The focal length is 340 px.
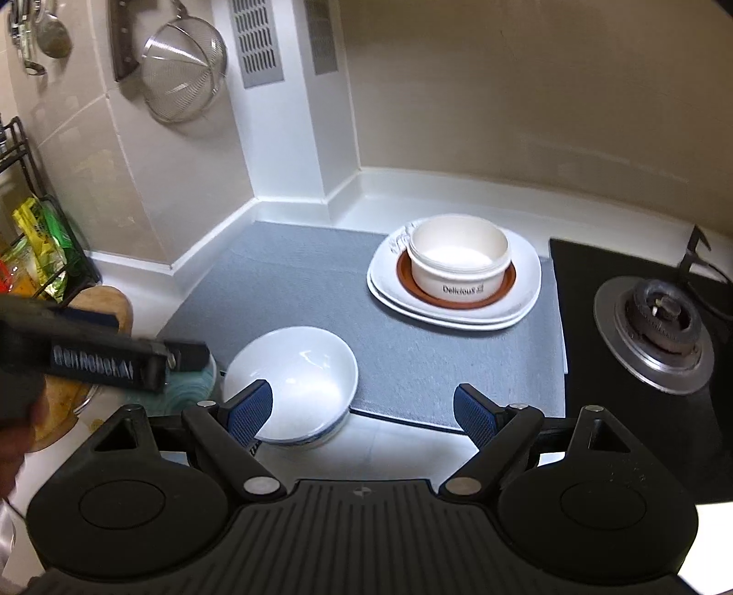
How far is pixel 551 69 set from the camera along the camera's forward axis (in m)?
0.376

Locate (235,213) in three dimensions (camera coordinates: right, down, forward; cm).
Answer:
(-21.6, -16.0, 54.8)

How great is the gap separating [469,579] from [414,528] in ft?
0.044

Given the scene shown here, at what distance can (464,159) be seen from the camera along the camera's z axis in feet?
1.790

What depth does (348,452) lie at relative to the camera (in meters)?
0.274

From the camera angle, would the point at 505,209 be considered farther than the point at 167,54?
Yes

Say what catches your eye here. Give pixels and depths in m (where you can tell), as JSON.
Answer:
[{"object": "cream bowl", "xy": [460, 263]}, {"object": "white bowl", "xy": [293, 382], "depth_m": 0.313}, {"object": "plates", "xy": [522, 293], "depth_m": 0.354}]

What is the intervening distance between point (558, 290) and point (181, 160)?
1.799 ft

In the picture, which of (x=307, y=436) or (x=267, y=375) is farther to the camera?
(x=267, y=375)

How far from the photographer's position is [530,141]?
0.473 m

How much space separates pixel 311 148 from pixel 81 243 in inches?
20.96

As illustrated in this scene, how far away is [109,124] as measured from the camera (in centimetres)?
29.7

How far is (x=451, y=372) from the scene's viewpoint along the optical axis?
1.059ft

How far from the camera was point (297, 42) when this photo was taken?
0.371 m

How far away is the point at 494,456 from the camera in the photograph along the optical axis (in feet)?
0.219

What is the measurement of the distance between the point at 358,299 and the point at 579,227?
41.5 cm

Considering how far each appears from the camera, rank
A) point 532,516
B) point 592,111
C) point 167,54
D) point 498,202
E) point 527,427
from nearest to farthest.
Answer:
point 532,516, point 527,427, point 167,54, point 592,111, point 498,202

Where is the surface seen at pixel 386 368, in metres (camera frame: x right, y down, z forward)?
(0.025, 0.061, 0.337)
